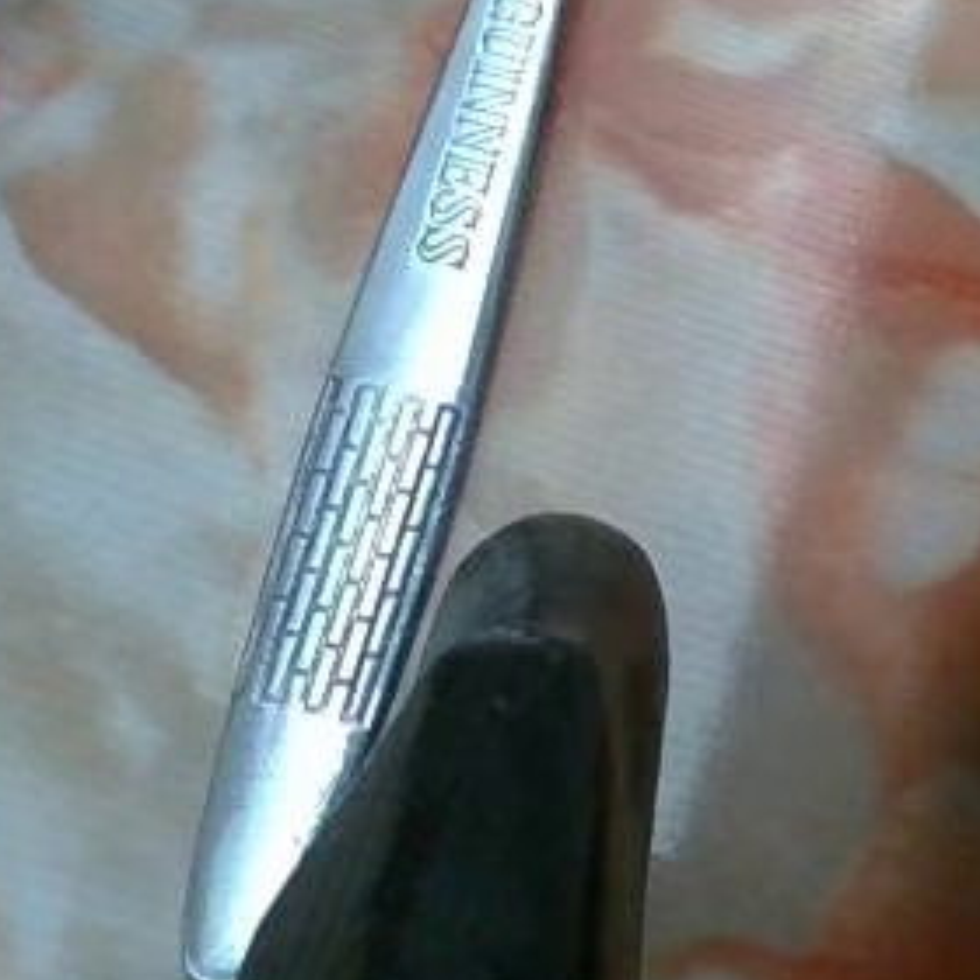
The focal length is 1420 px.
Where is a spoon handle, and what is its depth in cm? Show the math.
Position in the image: (418, 355)
Endpoints: (351, 317), (488, 357)
Apparent size = sqrt((488 - 351)^2 + (357 - 317)^2) = 143 px
Real size: about 1.2 cm
Depth = focal length * real size / apparent size = 1420 * 1.2 / 143 = 11.9 cm
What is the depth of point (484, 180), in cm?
12.5
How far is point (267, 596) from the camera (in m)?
0.110
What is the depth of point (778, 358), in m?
0.125
